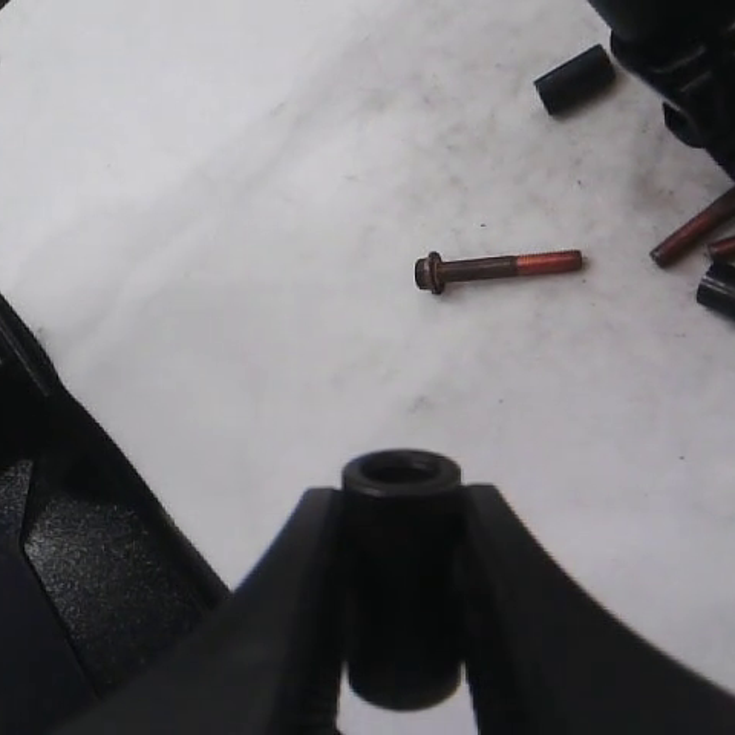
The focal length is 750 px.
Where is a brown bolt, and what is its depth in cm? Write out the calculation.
Position in the image: (434, 271)
Edges: (415, 273), (579, 270)
Size in the image = √((579 - 415)² + (273 - 270)²) = 164 px
Physical size ≈ 7.3 cm
Depth = focal length × physical size / size in the image = 750 × 7.3 / 164 = 33.4 cm
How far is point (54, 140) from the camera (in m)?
0.55
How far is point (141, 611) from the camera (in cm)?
34.5
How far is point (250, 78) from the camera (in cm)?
47.7
